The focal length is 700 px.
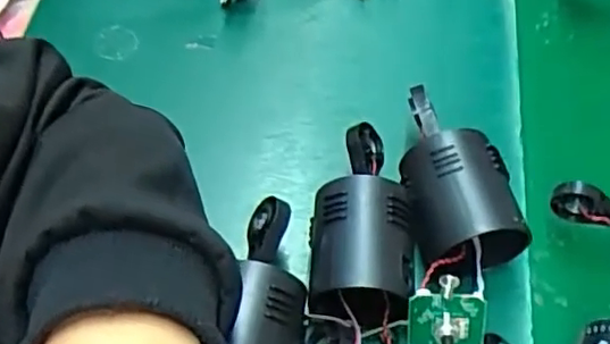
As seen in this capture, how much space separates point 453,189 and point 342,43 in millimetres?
163

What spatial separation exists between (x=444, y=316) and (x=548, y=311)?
0.333 ft

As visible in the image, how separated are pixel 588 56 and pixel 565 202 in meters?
0.219

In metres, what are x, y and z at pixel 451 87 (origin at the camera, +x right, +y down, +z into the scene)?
(0.101, -0.058, 0.480)

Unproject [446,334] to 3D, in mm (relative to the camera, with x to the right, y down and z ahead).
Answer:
(67, 77, 331)

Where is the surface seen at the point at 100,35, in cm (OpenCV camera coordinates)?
(-13.8, -9.2, 46.9)

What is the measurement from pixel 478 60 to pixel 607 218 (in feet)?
0.492

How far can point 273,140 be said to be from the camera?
17.07 inches

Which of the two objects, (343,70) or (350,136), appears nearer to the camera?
(350,136)

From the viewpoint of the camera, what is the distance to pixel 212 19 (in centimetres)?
48.6

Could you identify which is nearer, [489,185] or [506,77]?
[489,185]

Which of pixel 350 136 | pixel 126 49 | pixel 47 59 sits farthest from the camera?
pixel 126 49

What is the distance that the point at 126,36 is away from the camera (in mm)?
471

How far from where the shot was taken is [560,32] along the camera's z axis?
558mm

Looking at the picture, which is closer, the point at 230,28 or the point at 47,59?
the point at 47,59

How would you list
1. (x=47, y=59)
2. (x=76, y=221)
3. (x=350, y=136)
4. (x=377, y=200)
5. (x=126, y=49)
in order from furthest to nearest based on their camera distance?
(x=126, y=49) → (x=350, y=136) → (x=377, y=200) → (x=47, y=59) → (x=76, y=221)

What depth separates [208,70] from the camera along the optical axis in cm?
46.3

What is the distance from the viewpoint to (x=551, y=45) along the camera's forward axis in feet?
1.873

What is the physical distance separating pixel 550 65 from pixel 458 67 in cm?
14.3

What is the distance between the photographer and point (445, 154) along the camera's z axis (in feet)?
1.222

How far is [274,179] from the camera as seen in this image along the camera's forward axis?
427 mm

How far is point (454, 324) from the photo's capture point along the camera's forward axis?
1.086 feet

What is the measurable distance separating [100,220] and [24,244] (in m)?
0.027
